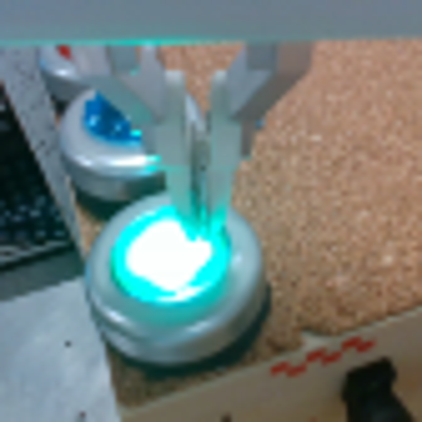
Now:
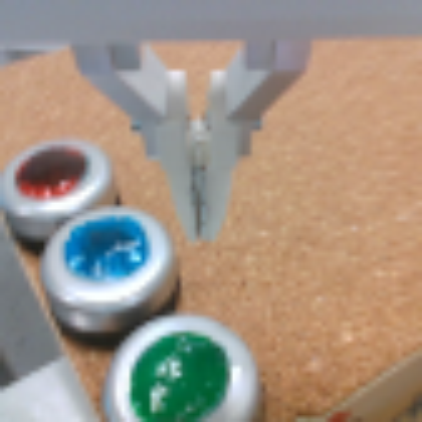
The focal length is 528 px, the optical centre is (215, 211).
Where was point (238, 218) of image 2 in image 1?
[293, 118]
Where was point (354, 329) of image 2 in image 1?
[398, 251]
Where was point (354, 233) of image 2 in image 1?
out of view
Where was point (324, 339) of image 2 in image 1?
[359, 255]
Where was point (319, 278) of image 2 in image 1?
[370, 193]
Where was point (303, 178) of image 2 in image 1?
[380, 86]
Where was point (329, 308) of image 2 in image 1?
[373, 225]
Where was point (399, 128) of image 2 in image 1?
out of view
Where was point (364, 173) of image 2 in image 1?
out of view
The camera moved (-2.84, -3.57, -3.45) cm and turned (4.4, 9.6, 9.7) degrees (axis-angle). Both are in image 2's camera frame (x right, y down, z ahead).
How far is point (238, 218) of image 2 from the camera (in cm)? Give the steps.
Match in image 1: (293, 118)
Lens distortion: small
Without the rotation = (293, 118) rotated by (-4.4, -9.6, -9.7) degrees = (191, 156)
Shift in y = 156 - 218 = -62 px
Pixels from centre = 156 - 211 = -55 px
Depth = (focal length * move down - pixels from centre * move ahead) / shift = (528 * (-3.57) - (-55) * (-3.45)) / (-62) = (-1884.96 - 189.75) / (-62) = -2074.71 / (-62) = 33.5 cm
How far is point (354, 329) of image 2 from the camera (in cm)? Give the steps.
Match in image 1: (398, 251)
Lens distortion: small
Without the rotation = (398, 251) rotated by (-4.4, -9.6, -9.7) degrees = (312, 266)
Shift in y = 266 - 329 = -63 px
Pixels from centre = 266 - 211 = 55 px
Depth = (focal length * move down - pixels from centre * move ahead) / shift = (528 * (-3.57) - 55 * (-3.45)) / (-63) = (-1884.96 - (-189.75)) / (-63) = -1695.21 / (-63) = 26.9 cm
